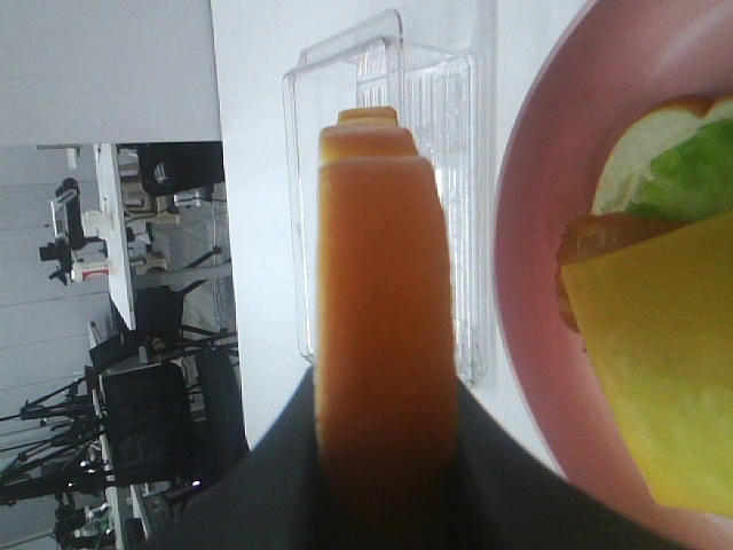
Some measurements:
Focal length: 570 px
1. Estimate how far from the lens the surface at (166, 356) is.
2823mm
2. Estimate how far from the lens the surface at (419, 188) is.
80mm
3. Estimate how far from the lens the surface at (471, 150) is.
284mm
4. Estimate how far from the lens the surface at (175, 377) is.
2817mm
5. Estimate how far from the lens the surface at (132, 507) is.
3020mm
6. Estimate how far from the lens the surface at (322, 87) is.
372mm
